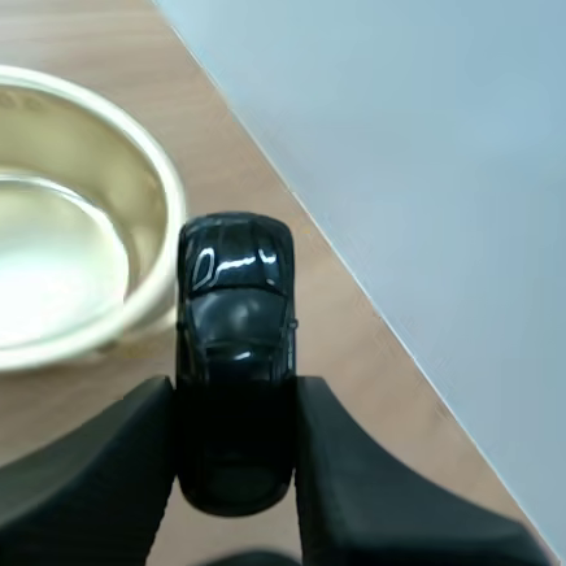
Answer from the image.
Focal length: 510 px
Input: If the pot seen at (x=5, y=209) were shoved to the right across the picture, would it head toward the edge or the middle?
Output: The middle
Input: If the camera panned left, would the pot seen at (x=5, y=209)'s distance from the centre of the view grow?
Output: No
